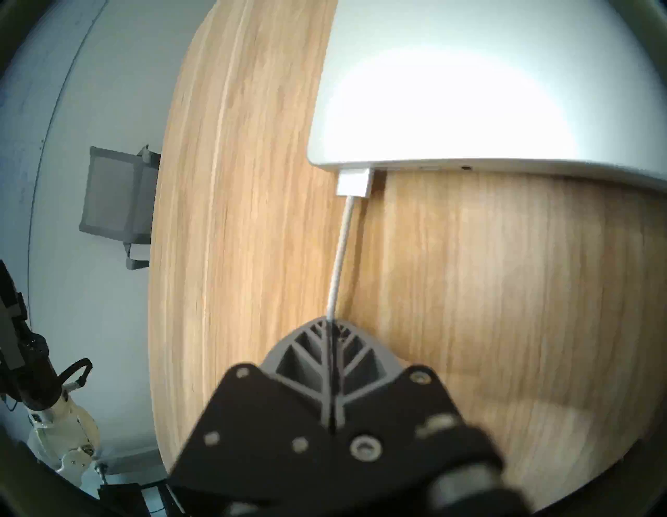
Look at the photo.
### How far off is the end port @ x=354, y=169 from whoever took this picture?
107 millimeters

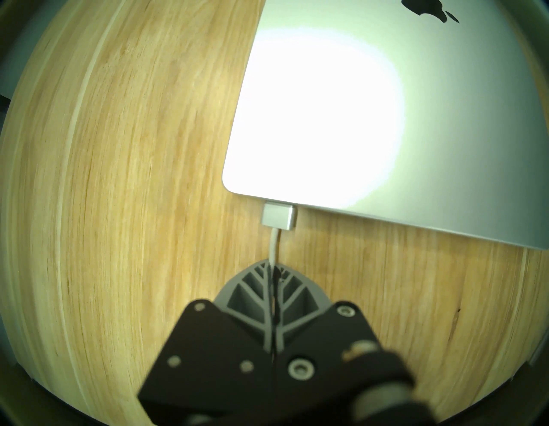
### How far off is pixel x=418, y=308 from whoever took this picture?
107 millimeters

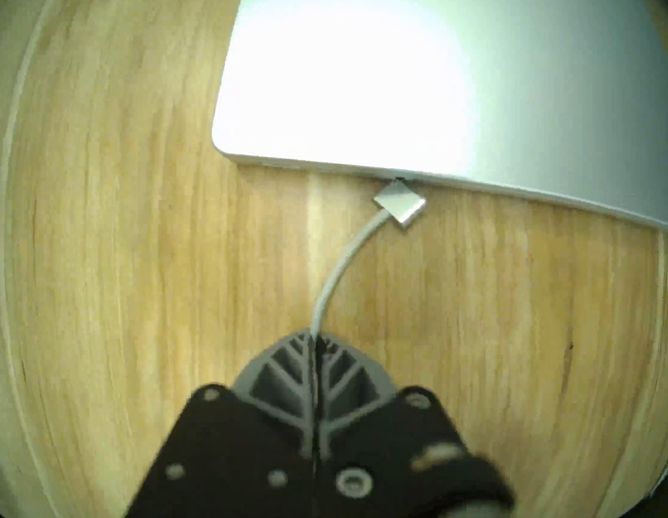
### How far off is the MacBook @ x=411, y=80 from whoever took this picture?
102 millimeters

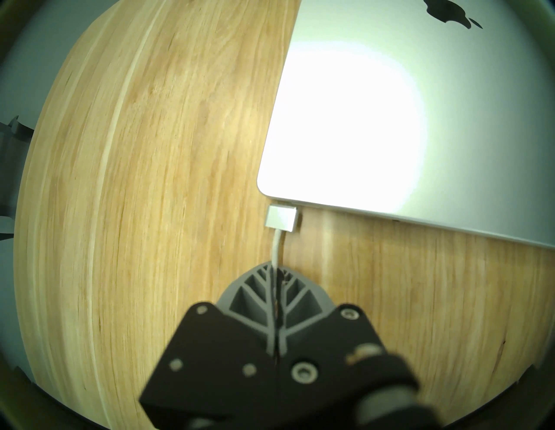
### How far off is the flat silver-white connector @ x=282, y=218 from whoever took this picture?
117 millimeters

